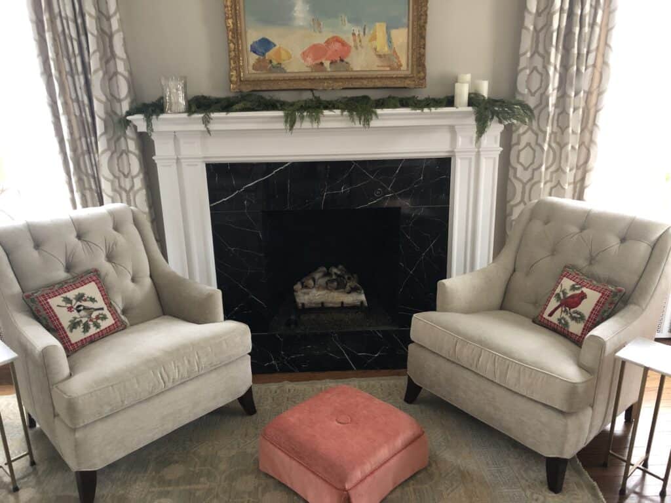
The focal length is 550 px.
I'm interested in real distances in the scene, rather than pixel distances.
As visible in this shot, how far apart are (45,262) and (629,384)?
8.15 ft

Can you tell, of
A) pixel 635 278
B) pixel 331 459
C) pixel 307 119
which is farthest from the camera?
pixel 307 119

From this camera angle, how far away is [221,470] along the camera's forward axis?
2.21m

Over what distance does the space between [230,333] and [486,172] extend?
169 centimetres

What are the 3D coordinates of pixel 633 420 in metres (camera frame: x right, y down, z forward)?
(1.30, 0.74, 2.38)

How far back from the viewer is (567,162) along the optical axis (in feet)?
10.1

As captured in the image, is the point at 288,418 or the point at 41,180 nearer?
the point at 288,418

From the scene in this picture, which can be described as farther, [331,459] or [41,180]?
[41,180]

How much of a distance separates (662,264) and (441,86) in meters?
1.52

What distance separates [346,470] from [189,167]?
1.87 meters

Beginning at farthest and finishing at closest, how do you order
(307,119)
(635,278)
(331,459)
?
(307,119) → (635,278) → (331,459)

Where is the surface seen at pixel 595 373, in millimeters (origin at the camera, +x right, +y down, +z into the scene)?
(942, 443, 1978)

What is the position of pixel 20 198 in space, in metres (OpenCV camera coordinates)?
(-1.80, -0.30, 3.12)

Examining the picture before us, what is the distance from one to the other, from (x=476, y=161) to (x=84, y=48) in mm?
2199

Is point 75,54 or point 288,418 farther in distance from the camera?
point 75,54

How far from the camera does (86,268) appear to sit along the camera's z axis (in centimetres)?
243

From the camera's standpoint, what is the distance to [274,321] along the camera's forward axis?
331 cm

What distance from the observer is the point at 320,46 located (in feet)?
9.66

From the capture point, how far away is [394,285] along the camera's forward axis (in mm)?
3326

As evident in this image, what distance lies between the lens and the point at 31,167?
3.12 metres

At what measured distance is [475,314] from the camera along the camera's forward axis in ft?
8.48

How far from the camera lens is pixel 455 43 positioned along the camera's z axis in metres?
3.04

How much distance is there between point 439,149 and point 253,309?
1.41 meters
